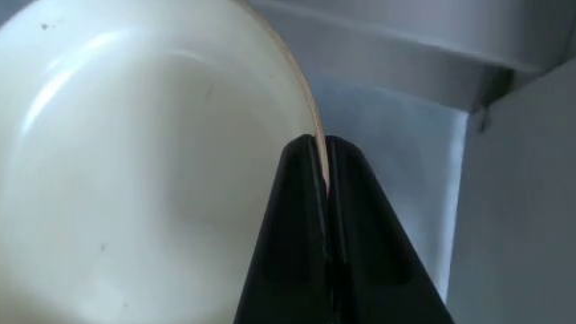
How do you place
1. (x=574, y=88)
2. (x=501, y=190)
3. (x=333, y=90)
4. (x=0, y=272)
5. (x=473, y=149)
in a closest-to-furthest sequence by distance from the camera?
(x=0, y=272), (x=574, y=88), (x=501, y=190), (x=473, y=149), (x=333, y=90)

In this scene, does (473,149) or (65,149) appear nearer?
(65,149)

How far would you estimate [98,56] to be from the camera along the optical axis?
16.8 cm

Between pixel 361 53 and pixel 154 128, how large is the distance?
2.075 ft

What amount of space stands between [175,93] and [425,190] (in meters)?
0.759

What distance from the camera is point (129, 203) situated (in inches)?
6.64

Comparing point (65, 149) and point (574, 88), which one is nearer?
point (65, 149)

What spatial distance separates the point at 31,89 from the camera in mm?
167

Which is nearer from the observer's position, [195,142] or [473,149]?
[195,142]

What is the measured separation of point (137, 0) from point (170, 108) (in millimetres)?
40

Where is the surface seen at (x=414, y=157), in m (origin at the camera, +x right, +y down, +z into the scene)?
(0.250, -0.009, 0.854)

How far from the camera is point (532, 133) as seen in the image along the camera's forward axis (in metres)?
0.410

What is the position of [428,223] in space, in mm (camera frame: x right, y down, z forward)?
(277, 122, 856)

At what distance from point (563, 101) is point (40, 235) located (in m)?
0.377

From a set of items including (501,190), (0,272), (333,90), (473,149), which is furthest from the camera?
(333,90)

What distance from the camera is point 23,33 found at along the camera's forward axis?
0.518 ft

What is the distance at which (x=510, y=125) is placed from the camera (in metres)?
0.490

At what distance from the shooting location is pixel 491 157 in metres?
0.547

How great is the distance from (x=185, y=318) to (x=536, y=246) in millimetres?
318

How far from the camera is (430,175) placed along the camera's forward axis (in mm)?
849

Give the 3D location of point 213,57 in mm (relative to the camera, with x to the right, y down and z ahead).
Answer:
(-27, -38, 159)

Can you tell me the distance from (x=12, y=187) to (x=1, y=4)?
0.768 m

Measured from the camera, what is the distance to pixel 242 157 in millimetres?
159
